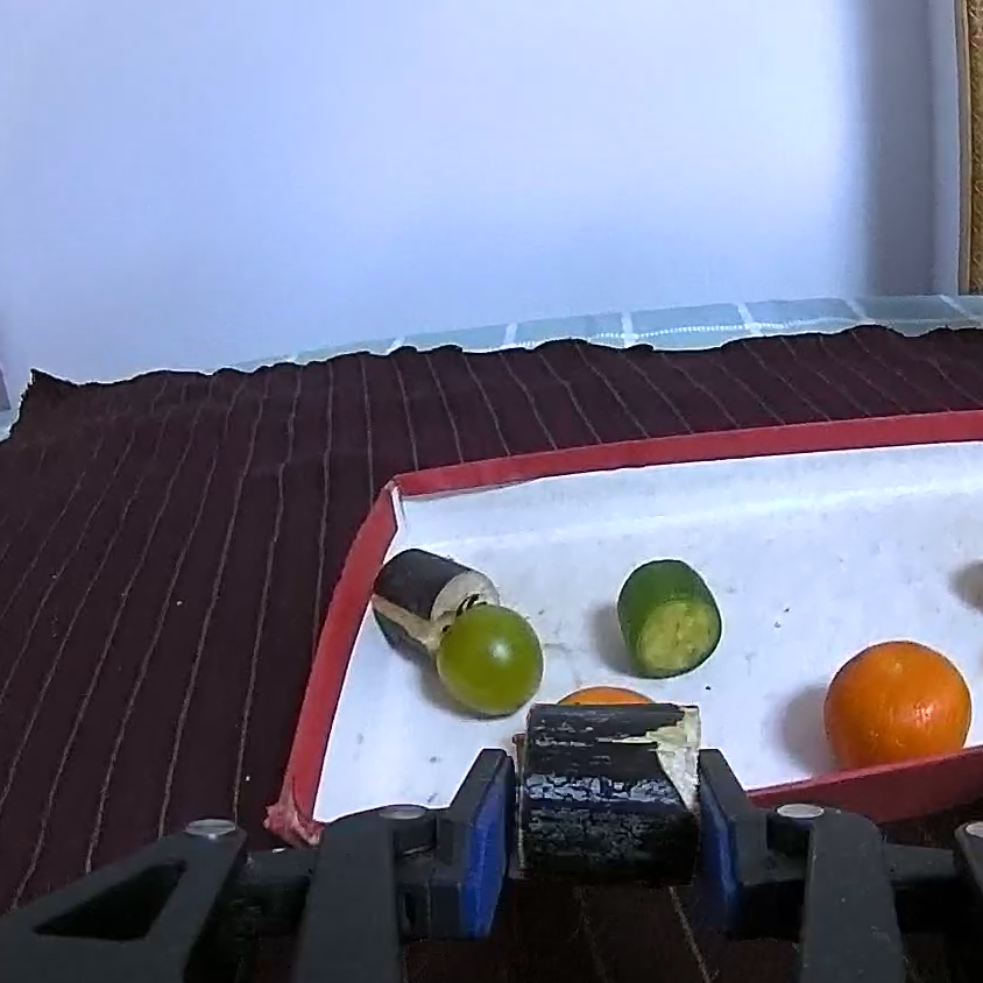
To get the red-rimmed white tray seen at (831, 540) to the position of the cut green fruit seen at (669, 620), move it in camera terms 7.3 centimetres left, 2.8 centimetres down and 6.9 centimetres back.
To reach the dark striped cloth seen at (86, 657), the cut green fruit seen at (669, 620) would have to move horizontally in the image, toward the left.
